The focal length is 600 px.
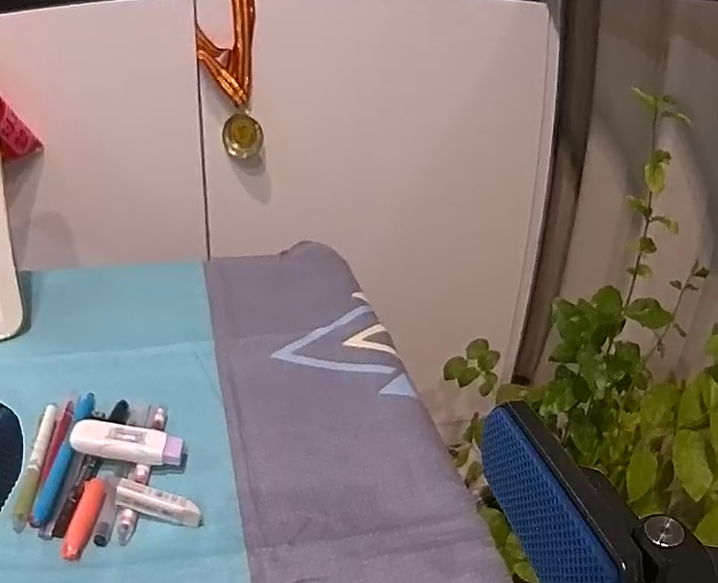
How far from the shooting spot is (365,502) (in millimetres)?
380

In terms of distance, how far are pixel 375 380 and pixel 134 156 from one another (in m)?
0.502

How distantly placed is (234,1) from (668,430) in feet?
2.475

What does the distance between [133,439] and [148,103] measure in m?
0.531

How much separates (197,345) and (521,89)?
621 millimetres

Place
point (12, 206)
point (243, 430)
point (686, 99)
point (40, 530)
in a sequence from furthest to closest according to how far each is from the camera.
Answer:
point (12, 206), point (686, 99), point (243, 430), point (40, 530)

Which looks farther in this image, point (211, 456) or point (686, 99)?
point (686, 99)

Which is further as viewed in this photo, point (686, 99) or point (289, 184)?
point (289, 184)

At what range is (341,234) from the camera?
2.942 ft

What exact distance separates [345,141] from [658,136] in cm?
45.4

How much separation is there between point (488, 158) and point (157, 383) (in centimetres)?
62.2

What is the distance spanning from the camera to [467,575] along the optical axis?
0.327 m

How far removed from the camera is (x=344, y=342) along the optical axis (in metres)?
0.550

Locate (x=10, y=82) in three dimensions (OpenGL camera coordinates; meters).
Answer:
(-0.474, 0.286, -0.680)

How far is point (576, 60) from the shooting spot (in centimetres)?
84.7

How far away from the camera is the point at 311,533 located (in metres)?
0.352

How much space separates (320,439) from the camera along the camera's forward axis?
0.433 metres

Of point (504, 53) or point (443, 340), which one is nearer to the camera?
point (504, 53)

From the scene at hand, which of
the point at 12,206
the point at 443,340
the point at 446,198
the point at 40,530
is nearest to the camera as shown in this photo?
the point at 40,530

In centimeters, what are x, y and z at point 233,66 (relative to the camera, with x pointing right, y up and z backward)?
(-16.3, 30.1, -74.1)

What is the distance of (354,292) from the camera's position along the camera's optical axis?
2.070 ft

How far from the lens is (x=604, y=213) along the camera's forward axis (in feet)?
3.029

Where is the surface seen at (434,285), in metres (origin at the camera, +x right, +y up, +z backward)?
(0.125, 0.009, -0.973)
